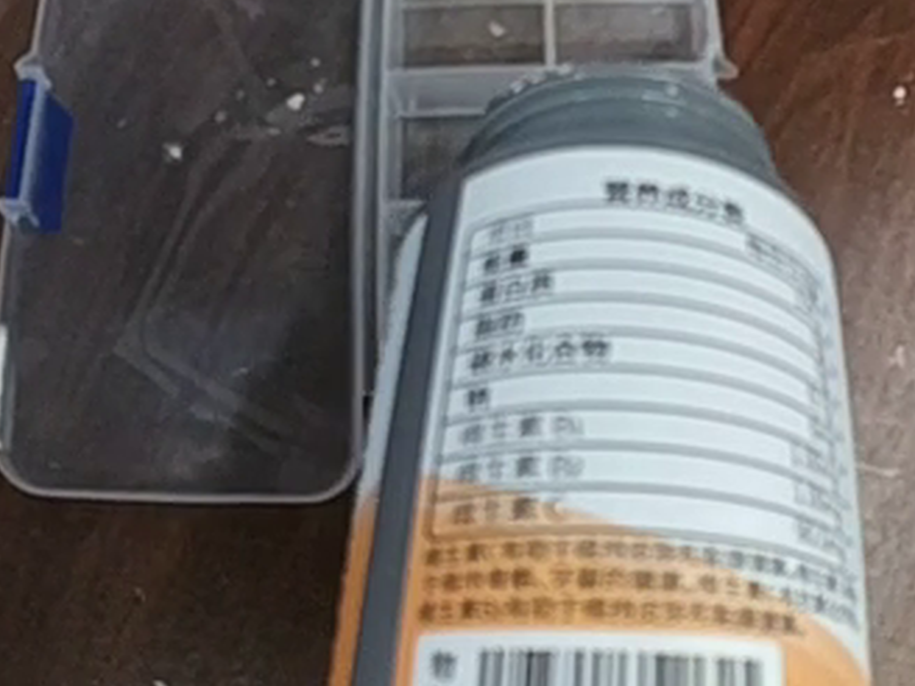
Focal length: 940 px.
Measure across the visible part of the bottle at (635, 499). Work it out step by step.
Real size ≈ 4.4 cm
Endpoints: (358, 499), (855, 499)
Size in the image = 855 − 358 = 497 px
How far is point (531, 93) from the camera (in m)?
0.10
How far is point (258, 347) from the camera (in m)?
0.17
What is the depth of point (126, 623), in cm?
16.2
